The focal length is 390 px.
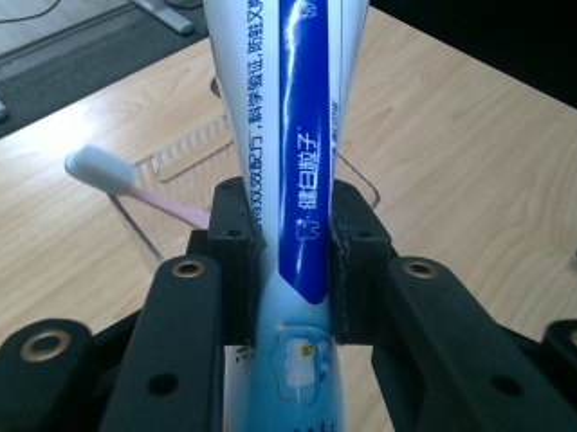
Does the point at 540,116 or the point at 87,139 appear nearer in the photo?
the point at 87,139

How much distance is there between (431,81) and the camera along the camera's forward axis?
0.443m

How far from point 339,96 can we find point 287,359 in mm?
58

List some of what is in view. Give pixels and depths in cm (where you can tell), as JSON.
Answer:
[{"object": "clear box", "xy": [186, 153]}, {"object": "pink toothbrush", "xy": [132, 186], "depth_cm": 17.6}, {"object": "toothpaste tube", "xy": [307, 170], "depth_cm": 8.5}]

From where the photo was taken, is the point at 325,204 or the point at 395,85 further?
the point at 395,85

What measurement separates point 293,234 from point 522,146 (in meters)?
0.393

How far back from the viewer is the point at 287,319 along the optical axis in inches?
3.29

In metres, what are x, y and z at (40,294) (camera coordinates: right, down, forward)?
(-0.173, 0.055, 0.259)

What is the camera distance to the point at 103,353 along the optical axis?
0.065 m

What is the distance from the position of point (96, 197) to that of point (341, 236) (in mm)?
281

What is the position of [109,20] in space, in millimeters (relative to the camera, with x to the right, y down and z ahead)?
(-685, -747, 1437)

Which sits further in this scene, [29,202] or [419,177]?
[419,177]

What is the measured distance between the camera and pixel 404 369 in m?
0.072

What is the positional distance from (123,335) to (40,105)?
4.527 ft

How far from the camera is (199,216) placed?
20.7 cm

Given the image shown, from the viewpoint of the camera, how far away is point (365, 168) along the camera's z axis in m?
0.360

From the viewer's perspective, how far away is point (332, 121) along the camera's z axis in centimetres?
8.7

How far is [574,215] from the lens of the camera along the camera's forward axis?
0.356 m
